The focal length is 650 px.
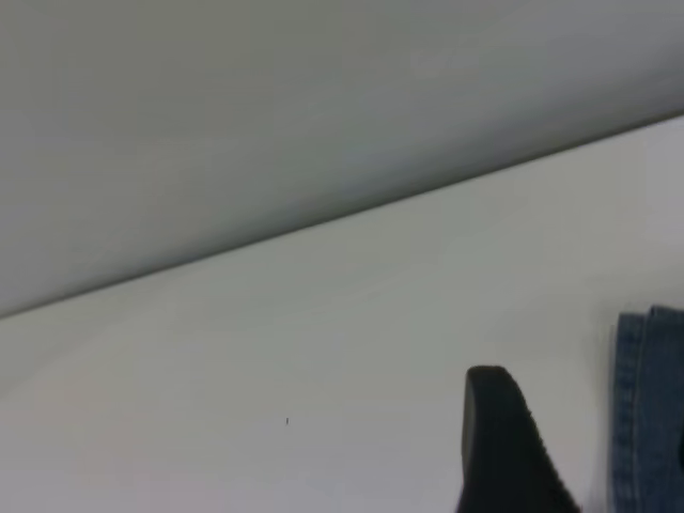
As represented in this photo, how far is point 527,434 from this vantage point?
0.10 m

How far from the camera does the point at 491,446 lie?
0.317 feet

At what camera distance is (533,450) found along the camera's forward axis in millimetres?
97

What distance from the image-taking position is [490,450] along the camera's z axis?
0.10 metres

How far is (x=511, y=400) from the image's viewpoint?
0.368 feet

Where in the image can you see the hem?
(647, 410)
